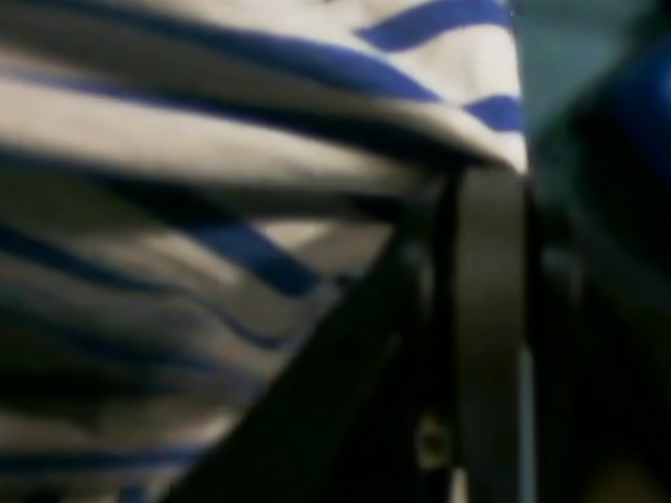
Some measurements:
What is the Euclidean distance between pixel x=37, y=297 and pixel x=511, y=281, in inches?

4

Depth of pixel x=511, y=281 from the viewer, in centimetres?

10

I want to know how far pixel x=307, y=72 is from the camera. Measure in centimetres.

15

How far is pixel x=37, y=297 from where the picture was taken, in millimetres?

178

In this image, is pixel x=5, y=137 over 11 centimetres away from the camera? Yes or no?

yes

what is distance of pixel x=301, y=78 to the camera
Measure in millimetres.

154

